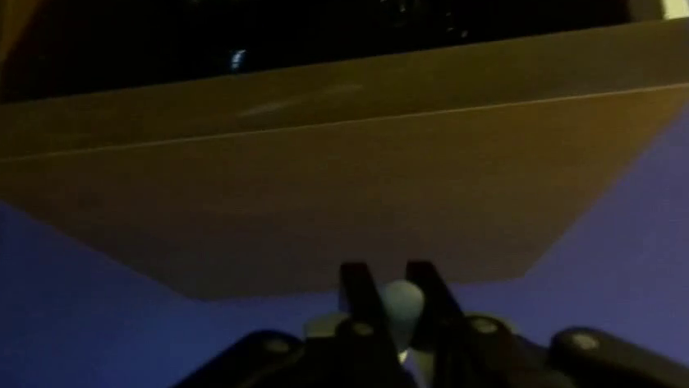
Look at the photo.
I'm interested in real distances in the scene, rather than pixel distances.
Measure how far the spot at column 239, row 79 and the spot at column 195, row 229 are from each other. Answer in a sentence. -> The distance of the spot at column 239, row 79 from the spot at column 195, row 229 is about 15.7 centimetres.
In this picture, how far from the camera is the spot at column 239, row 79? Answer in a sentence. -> Seen from the camera, the spot at column 239, row 79 lies at a depth of 29.4 centimetres.
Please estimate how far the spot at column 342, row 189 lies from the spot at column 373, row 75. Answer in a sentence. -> The Euclidean distance from the spot at column 342, row 189 to the spot at column 373, row 75 measures 9.1 centimetres.
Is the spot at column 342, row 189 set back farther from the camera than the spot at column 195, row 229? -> no
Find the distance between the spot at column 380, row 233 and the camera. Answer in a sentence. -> The camera is separated from the spot at column 380, row 233 by 44.8 centimetres.
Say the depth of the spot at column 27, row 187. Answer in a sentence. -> The camera is separated from the spot at column 27, row 187 by 32.7 centimetres.
